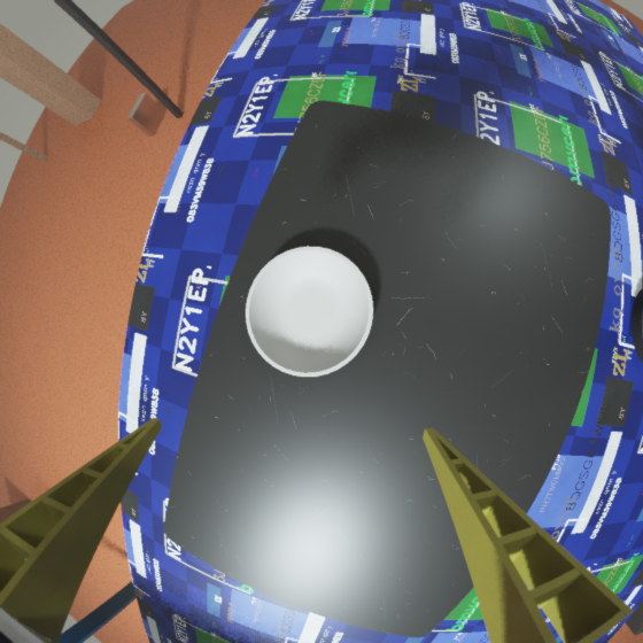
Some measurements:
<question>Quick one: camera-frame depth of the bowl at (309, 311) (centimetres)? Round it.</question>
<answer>Roughly 25 centimetres.</answer>
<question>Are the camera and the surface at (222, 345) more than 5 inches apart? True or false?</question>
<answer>true</answer>
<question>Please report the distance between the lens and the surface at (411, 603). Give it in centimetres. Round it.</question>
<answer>Its depth is about 21 centimetres.</answer>
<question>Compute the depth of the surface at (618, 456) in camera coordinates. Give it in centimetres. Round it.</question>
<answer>Somewhere near 18 centimetres.</answer>
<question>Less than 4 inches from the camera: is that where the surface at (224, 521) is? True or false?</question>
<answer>false</answer>
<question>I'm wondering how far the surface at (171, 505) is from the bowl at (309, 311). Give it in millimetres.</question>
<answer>I get 278 millimetres.</answer>
